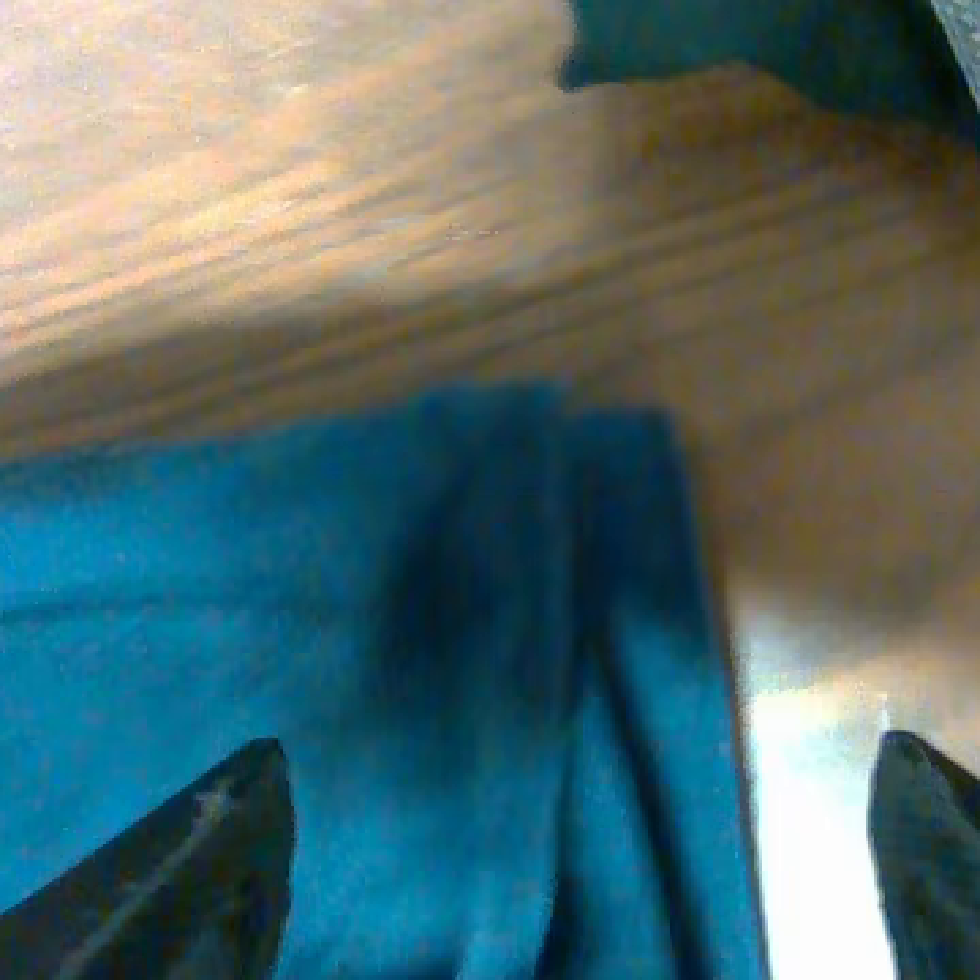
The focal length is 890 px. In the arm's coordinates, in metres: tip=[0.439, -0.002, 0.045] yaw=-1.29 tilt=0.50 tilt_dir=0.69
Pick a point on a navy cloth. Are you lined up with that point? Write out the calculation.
Navy cloth: at (393, 586)
Spot straight below the gripper: (640, 708)
Offset right in the picture ≈ -0.043 m
Offset up in the picture ≈ 0.019 m
Picture right, in the arm's axes = (cos(yaw), sin(yaw)) = (cos(-1.29), sin(-1.29)) = (0.277, -0.961)
Picture up, in the arm's axes = (-sin(yaw), cos(yaw)) = (0.961, 0.277)
Move = offset right × picture right + offset up × picture up = -0.043 × (0.277, -0.961) + 0.019 × (0.961, 0.277) = (0.006, 0.047) m
Target = tip + move = (0.439, -0.002) + (0.006, 0.047) = (0.445, 0.045) m
Distance to move = √(0.006² + 0.047²) = 0.047 m
Lined up (within 0.02 m)? 0.047 ≥ 0.02, so no
